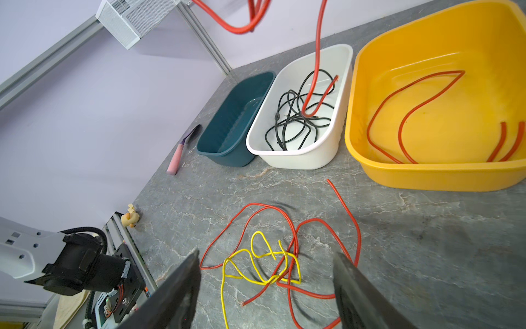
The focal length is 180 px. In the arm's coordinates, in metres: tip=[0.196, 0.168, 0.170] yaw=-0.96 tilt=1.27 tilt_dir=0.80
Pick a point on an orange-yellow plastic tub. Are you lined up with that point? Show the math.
Orange-yellow plastic tub: at (472, 37)
Where the gripper would land if it went straight down: (343, 301)
Gap right in the picture ≈ 0.259 m
Gap up in the picture ≈ 0.256 m
Picture right, in the arm's axes = (cos(yaw), sin(yaw)) = (cos(-0.96), sin(-0.96)) = (0.574, -0.819)
Picture up, in the arm's axes = (-sin(yaw), cos(yaw)) = (0.819, 0.574)
Move = gap right × picture right + gap up × picture up = 0.259 × (0.574, -0.819) + 0.256 × (0.819, 0.574) = (0.358, -0.065) m
New position = tip + move = (0.196, 0.168) + (0.358, -0.065) = (0.554, 0.103) m
Distance to move = √(0.358² + (-0.065)²) = 0.364 m
Lined up (within 0.02 m)? 0.364 ≥ 0.02, so no
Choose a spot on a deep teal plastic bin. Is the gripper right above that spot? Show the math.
Deep teal plastic bin: at (222, 144)
Where the gripper would land if it went straight down: (343, 301)
Gap right in the picture ≈ -0.222 m
Gap up in the picture ≈ 0.339 m
Picture right, in the arm's axes = (cos(yaw), sin(yaw)) = (cos(-0.96), sin(-0.96)) = (0.574, -0.819)
Picture up, in the arm's axes = (-sin(yaw), cos(yaw)) = (0.819, 0.574)
Move = gap right × picture right + gap up × picture up = -0.222 × (0.574, -0.819) + 0.339 × (0.819, 0.574) = (0.150, 0.376) m
New position = tip + move = (0.196, 0.168) + (0.150, 0.376) = (0.346, 0.544) m
Distance to move = √(0.150² + 0.376²) = 0.405 m
Lined up (within 0.02 m)? 0.405 ≥ 0.02, so no
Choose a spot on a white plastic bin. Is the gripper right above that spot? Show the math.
White plastic bin: at (315, 154)
Where the gripper would land if it went straight down: (343, 301)
Gap right in the picture ≈ 0.017 m (measured parallel to the ground, though from here the point appears left of the landing spot)
Gap up in the picture ≈ 0.154 m
Picture right, in the arm's axes = (cos(yaw), sin(yaw)) = (cos(-0.96), sin(-0.96)) = (0.574, -0.819)
Picture up, in the arm's axes = (-sin(yaw), cos(yaw)) = (0.819, 0.574)
Move = gap right × picture right + gap up × picture up = 0.017 × (0.574, -0.819) + 0.154 × (0.819, 0.574) = (0.136, 0.074) m
New position = tip + move = (0.196, 0.168) + (0.136, 0.074) = (0.332, 0.242) m
Distance to move = √(0.136² + 0.074²) = 0.155 m
Lined up (within 0.02 m)? 0.155 ≥ 0.02, so no
